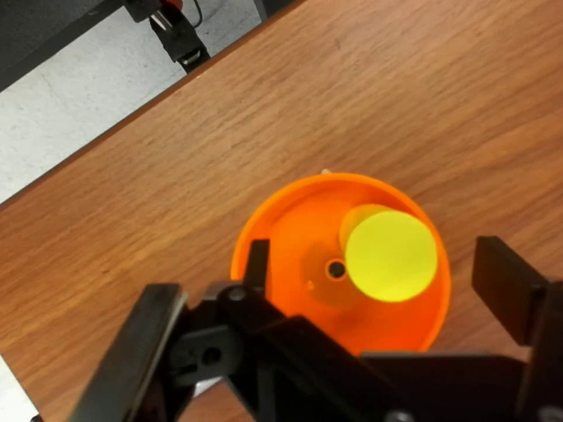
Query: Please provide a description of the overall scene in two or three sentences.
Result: The photo looks down on a wooden surface bearing a round orange dish, within which a yellow cylindrical object is placed. The dark jaws and linkages of a gripper occupy the lower part of the view. Beyond the edge of the surface, a pale floor and some dark equipment are visible at the upper left.
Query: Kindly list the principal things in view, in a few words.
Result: Orange dish, yellow cylinder, dark gripper, wooden surface, pale floor
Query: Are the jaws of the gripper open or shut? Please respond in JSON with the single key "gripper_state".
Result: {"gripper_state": "open"}
Query: how far apart the point at [299, 219] and the spot at [550, 287]
No need to be exact.
Result: approximately 10 cm
Query: Distance between the spot at [448, 346] and the spot at [227, 57] please
No need to be exact.
Result: approximately 17 cm
